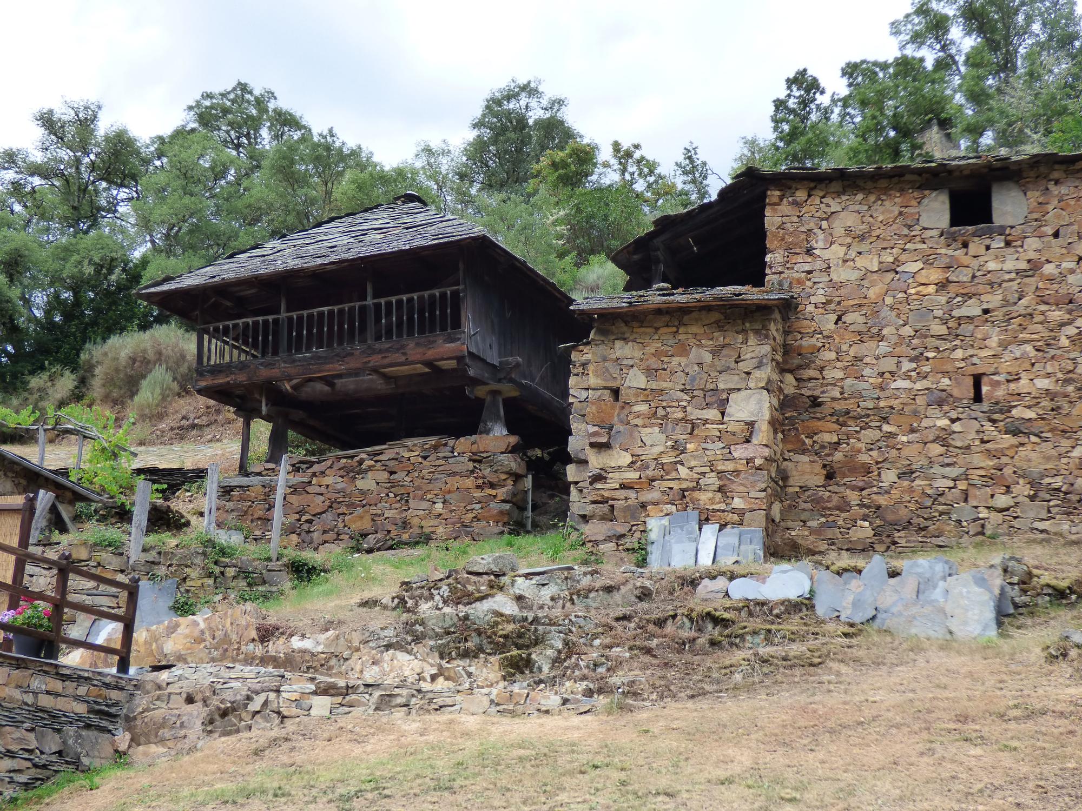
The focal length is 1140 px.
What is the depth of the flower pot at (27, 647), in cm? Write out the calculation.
Opposite edges: (12, 642), (44, 648)
Physical size ~ 28.6 cm
Apparent size = sqrt((44 - 12)**2 + (648 - 642)**2) = 33 px
Depth = focal length * physical size / apparent size = 1140 * 28.6 / 33 = 988.0 cm
